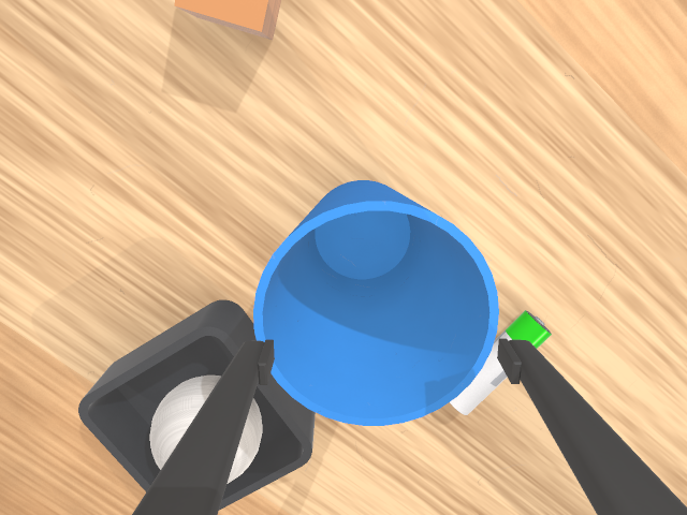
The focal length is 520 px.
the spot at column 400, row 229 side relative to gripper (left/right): right
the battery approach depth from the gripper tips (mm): 111
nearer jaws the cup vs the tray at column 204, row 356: cup
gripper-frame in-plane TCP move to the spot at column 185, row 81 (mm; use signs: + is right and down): [-90, -75]
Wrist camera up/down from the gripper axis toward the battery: down
